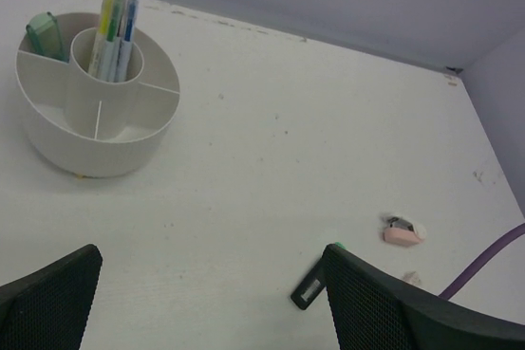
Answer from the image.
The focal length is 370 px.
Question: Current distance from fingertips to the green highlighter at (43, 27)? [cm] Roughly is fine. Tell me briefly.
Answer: Looks like 29 cm.

